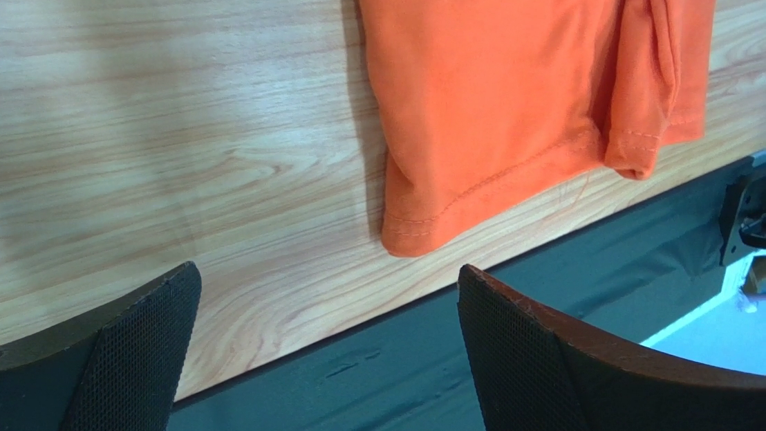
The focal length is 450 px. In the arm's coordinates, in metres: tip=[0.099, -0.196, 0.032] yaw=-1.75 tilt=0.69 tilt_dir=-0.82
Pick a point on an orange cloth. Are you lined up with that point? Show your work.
Orange cloth: pixel (536, 59)
Spot straight below the gripper: (295, 244)
Offset right in the image ≈ 0.113 m
Offset up in the image ≈ 0.069 m
Image right, in the arm's axes = (cos(yaw), sin(yaw)) = (cos(-1.75), sin(-1.75)) = (-0.178, -0.984)
Image up, in the arm's axes = (-sin(yaw), cos(yaw)) = (0.984, -0.178)
Move = offset right * image right + offset up * image up = 0.113 * (-0.178, -0.984) + 0.069 * (0.984, -0.178) = (0.048, -0.123) m
New position = tip + move = (0.099, -0.196) + (0.048, -0.123) = (0.147, -0.319) m
Length of the move = sqrt(0.048^2 + (-0.123)^2) = 0.132 m
Lined up (within 0.02 m)? 0.132 >= 0.02, so no
